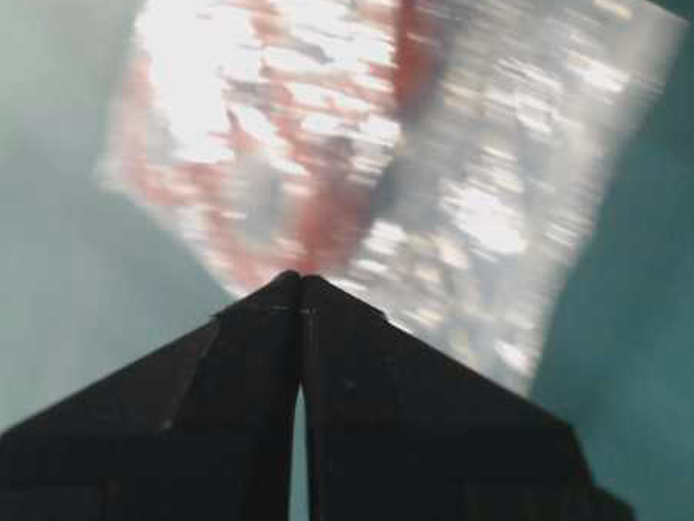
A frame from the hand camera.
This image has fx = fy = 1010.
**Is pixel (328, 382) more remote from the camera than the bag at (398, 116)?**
no

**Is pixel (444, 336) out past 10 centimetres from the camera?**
yes

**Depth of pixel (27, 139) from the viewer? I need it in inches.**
I'd say 18.7 inches.

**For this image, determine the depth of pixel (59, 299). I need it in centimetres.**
Somewhere near 45.9 centimetres.

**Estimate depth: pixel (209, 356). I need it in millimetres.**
It's about 111 millimetres away.

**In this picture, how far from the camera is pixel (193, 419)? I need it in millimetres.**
About 93 millimetres from the camera.

